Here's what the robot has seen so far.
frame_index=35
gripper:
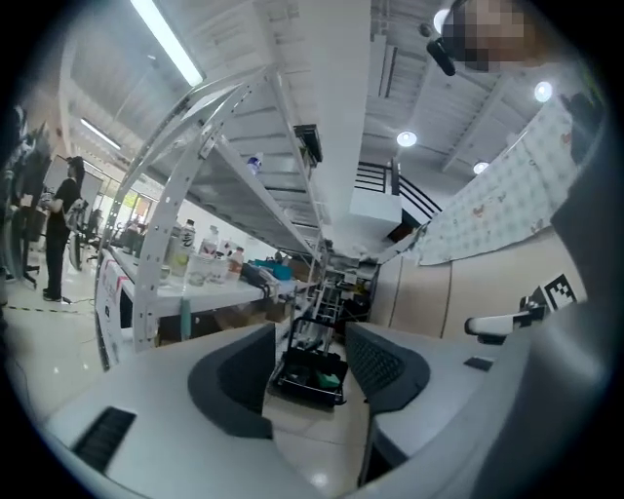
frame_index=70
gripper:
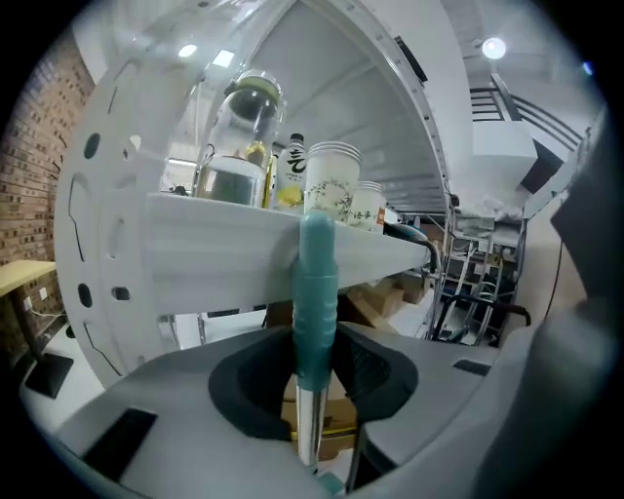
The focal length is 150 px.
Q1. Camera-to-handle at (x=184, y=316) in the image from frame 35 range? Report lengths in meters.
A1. 0.27 m

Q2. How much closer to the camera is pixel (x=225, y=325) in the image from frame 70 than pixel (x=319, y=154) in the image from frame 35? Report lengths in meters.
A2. 0.62 m

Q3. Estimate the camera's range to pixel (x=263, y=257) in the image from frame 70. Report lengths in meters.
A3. 0.07 m

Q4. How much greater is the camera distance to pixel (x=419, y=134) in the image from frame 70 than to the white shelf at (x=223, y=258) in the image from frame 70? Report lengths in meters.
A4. 0.31 m

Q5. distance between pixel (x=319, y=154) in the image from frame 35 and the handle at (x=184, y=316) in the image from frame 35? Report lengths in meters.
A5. 1.41 m

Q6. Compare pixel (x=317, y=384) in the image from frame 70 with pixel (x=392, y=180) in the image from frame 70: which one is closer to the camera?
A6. pixel (x=317, y=384) in the image from frame 70

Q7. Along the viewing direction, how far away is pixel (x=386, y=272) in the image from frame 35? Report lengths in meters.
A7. 2.05 m

